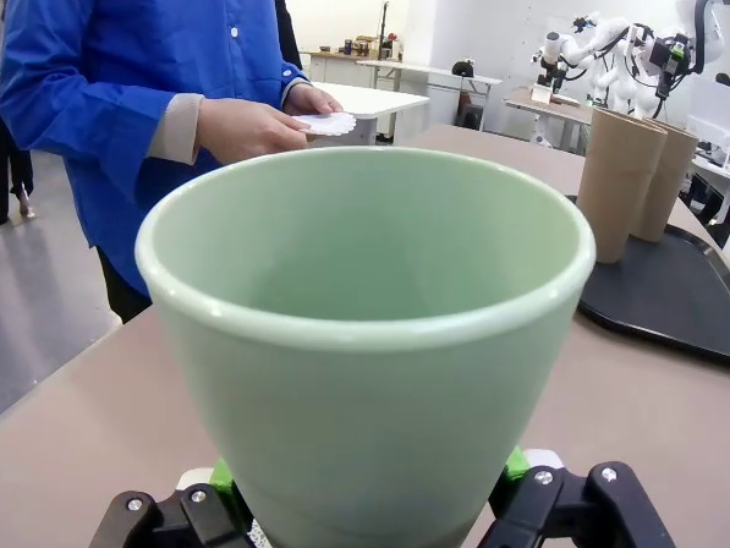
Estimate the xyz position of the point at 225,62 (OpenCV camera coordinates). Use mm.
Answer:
(-178, -267, 500)

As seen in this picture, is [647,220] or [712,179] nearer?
[647,220]

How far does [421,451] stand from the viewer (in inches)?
2.39

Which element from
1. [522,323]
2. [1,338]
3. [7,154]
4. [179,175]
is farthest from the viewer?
[7,154]

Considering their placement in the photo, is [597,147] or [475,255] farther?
[597,147]

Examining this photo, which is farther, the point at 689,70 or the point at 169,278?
the point at 689,70

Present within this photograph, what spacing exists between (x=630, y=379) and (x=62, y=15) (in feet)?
2.096

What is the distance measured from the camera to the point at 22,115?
35.5 centimetres

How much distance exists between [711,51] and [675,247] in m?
0.562

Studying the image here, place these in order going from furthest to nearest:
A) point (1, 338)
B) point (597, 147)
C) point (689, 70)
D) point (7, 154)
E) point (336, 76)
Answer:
point (336, 76) → point (7, 154) → point (1, 338) → point (689, 70) → point (597, 147)

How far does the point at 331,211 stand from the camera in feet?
0.361

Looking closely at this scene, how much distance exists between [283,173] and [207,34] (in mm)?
484

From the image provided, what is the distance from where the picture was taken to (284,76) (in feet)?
2.008

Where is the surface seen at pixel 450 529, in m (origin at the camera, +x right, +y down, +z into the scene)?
(0.018, 0.055, 0.083)

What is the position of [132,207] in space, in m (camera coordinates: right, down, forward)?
(-0.278, -0.079, 0.478)

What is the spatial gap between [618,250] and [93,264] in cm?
229.0

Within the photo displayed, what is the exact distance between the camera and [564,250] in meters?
0.077

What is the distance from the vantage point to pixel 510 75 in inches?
180.80

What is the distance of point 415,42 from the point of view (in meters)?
3.663

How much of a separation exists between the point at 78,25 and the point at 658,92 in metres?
0.960

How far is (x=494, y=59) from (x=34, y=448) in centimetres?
534.3

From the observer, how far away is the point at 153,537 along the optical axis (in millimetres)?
78

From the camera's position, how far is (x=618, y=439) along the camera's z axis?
0.762ft
